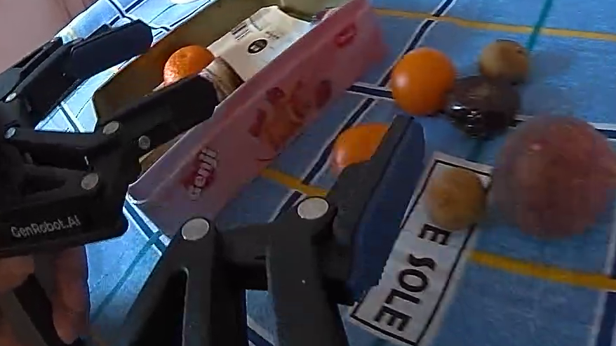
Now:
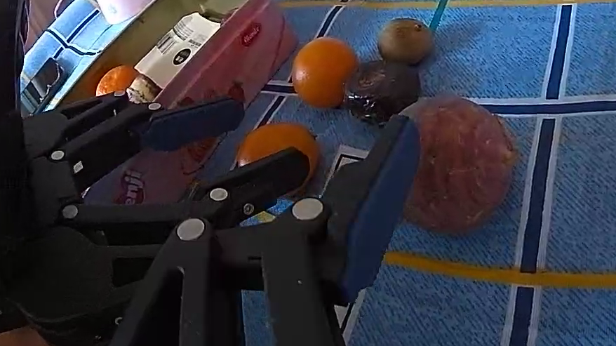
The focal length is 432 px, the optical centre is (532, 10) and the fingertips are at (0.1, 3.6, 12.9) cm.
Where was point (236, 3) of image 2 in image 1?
[329, 3]
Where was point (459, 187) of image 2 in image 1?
[574, 198]
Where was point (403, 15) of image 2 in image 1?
[498, 36]
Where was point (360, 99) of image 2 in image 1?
[465, 110]
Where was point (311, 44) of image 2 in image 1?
[412, 53]
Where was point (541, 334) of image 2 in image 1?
out of view
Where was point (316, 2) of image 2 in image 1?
[407, 13]
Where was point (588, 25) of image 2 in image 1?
out of view
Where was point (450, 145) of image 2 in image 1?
[571, 157]
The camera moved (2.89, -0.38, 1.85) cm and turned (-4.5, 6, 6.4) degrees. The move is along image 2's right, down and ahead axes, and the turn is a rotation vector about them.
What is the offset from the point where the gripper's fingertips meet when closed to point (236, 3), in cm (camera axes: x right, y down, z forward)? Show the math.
Same point in image 1: (329, 3)
Lens distortion: too large to triangulate
Estimated depth: about 26.5 cm
Right of the camera: about -22.0 cm
Down from the camera: about -0.5 cm
From the fingertips = (right, down, depth) - fingertips = (-22.0, -0.5, 26.5) - (0.1, 3.6, 12.9) = (-22.1, -4.1, 13.6) cm
Between the fingers? no
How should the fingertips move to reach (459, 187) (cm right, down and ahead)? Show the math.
Same point in image 1: (574, 198)
Lens distortion: too large to triangulate
Estimated depth: about 12.6 cm
Right of the camera: about -2.3 cm
Down from the camera: about 5.6 cm
From the fingertips = (right, down, depth) - fingertips = (-2.3, 5.6, 12.6) - (0.1, 3.6, 12.9) = (-2.4, 2.0, -0.3) cm
Between the fingers? maybe
